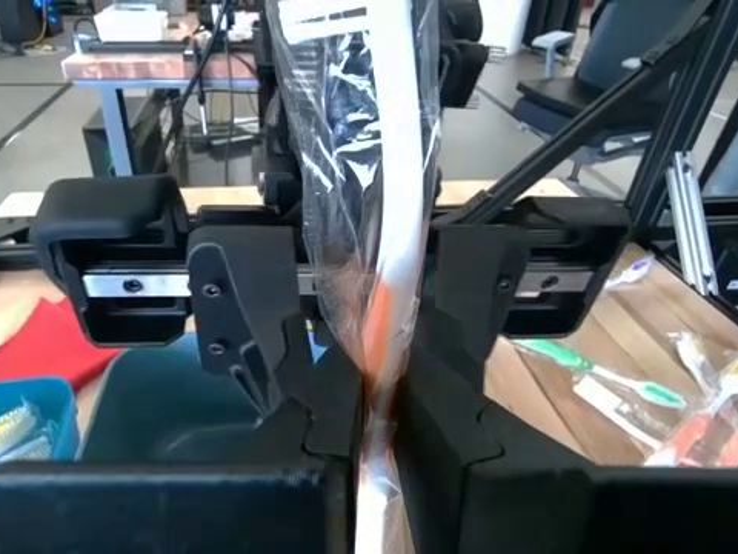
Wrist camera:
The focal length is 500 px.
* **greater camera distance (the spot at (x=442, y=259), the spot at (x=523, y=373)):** the spot at (x=523, y=373)
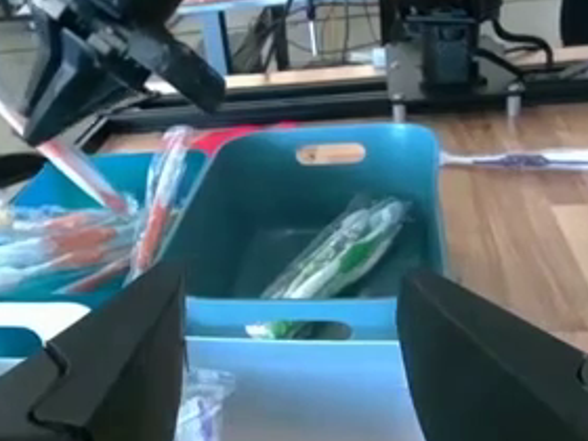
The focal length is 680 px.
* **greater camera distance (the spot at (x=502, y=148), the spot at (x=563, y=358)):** the spot at (x=502, y=148)
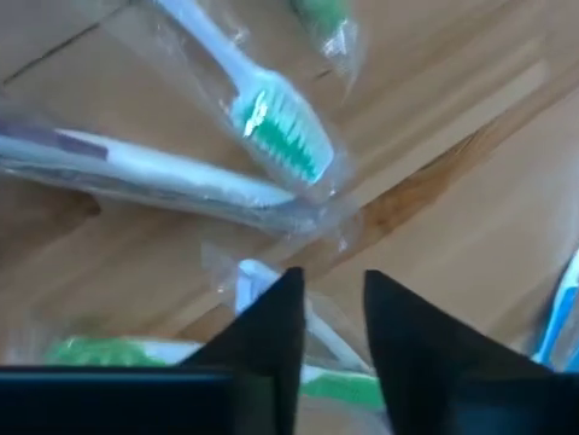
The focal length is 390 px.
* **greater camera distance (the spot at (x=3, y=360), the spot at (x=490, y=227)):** the spot at (x=490, y=227)
